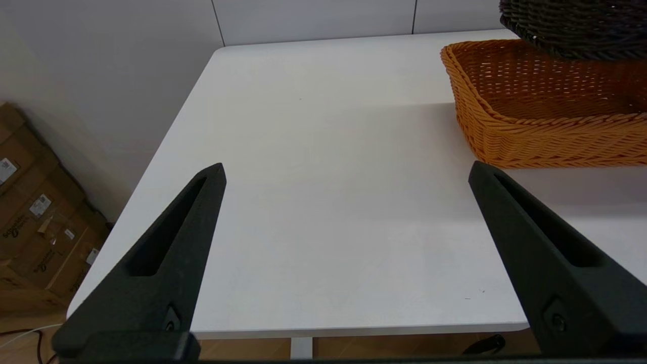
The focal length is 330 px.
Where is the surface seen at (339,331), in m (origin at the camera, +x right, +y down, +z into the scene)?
(0.009, 0.122, 0.273)

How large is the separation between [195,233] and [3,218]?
102.9cm

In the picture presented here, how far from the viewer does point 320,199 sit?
0.37m

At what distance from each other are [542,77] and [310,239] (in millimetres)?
423

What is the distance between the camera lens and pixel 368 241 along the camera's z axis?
32.8cm

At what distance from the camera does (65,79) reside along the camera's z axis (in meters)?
0.74

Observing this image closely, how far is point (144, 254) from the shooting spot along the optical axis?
0.08m

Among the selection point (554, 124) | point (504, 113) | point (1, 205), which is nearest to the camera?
point (554, 124)

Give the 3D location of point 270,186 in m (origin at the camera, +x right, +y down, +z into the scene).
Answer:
(-0.068, 0.000, 0.387)

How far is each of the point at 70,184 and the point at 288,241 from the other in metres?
0.98

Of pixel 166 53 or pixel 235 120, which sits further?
pixel 166 53

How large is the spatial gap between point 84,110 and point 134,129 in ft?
0.38

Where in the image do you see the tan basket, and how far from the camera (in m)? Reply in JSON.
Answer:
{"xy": [536, 136], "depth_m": 0.342}

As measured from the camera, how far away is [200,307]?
0.938ft

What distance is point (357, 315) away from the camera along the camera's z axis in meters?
0.28

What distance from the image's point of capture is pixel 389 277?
11.79 inches

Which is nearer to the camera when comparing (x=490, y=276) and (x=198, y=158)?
(x=490, y=276)

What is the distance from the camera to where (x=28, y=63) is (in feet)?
2.38
